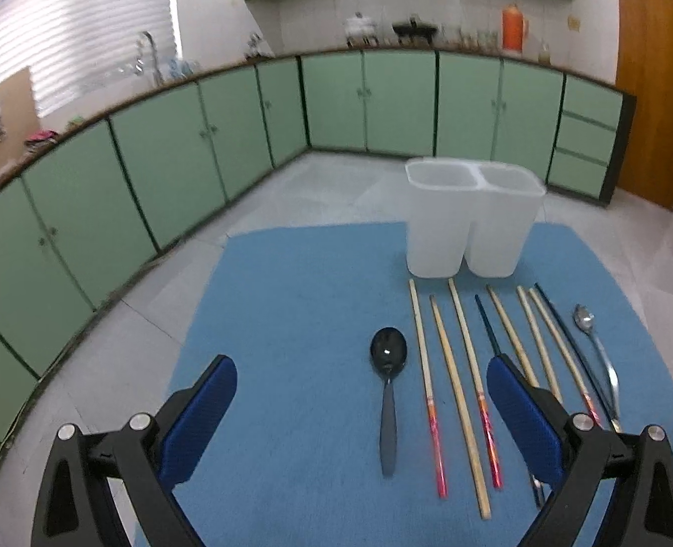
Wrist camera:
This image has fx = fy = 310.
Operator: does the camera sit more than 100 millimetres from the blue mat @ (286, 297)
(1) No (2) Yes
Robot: (2)
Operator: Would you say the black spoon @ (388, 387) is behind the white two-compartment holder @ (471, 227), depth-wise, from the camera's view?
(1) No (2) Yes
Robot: (1)
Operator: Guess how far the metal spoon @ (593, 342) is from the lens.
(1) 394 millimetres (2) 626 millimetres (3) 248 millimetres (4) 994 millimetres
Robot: (3)
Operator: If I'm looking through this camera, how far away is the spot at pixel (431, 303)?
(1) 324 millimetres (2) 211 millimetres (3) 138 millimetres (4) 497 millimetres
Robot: (1)
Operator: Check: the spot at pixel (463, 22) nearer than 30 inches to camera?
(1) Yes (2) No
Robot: (2)
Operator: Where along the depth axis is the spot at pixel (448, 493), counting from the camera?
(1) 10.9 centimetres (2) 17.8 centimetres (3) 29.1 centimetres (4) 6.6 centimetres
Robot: (2)
